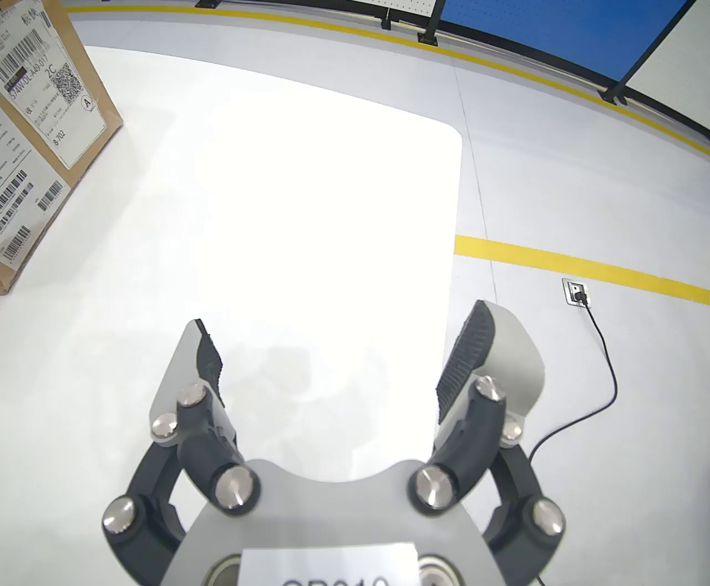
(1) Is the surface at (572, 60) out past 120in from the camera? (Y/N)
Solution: N
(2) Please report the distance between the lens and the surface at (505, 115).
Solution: I'd say 57.0in.
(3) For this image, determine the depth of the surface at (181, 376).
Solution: The depth is 3.4in.
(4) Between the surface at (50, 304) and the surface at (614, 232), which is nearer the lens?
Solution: The surface at (50, 304), it seems.
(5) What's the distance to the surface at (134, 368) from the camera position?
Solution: I'd say 8.4in.
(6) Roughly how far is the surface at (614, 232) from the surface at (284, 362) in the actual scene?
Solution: Best guess: 65.3in.
